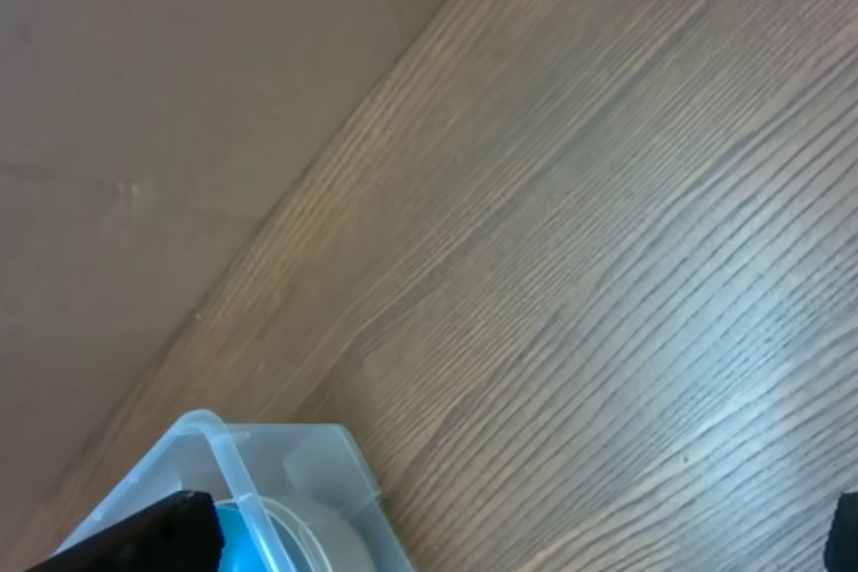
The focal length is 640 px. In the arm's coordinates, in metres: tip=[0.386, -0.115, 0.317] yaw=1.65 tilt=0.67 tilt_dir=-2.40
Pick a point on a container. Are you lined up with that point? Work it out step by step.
Container: at (285, 474)
Going straight down, the gripper lands at: (751, 392)
Offset right in the image ≈ -0.332 m
Offset up in the image ≈ -0.071 m
Image right, in the arm's axes = (cos(yaw), sin(yaw)) = (cos(1.65), sin(1.65)) = (-0.079, 0.997)
Image up, in the arm's axes = (-sin(yaw), cos(yaw)) = (-0.997, -0.079)
Move = offset right × image right + offset up × image up = -0.332 × (-0.079, 0.997) + (-0.071) × (-0.997, -0.079) = (0.097, -0.325) m
Target = tip + move = (0.386, -0.115) + (0.097, -0.325) = (0.483, -0.440) m
Length of the move = √(0.097² + (-0.325)²) = 0.339 m
Lined up (within 0.02 m)? 0.339 ≥ 0.02, so no
